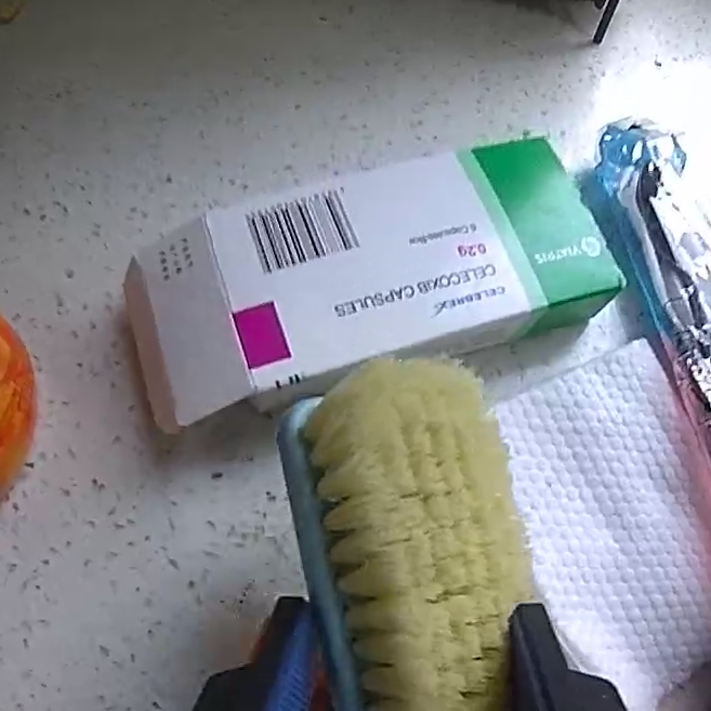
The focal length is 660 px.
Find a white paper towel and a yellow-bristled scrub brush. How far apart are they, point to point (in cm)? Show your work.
White paper towel: pixel (613, 498), depth ≈ 17.3 cm
Yellow-bristled scrub brush: pixel (407, 574), depth ≈ 10.4 cm
Gap in the image plane ≈ 5.7 cm
Depth gap = 17.3 - 10.4 = 6.9 cm
Total distance = sqrt(gap in the image plane^2 + depth gap^2) = sqrt(5.7^2 + 6.9^2) = 8.9 cm
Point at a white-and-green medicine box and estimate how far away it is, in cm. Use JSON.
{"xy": [374, 281], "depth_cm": 15.7}
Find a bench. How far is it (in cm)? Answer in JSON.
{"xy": [93, 173], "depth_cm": 18.0}
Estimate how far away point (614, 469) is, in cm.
17.5
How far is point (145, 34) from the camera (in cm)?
20.3
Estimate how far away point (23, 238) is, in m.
0.170
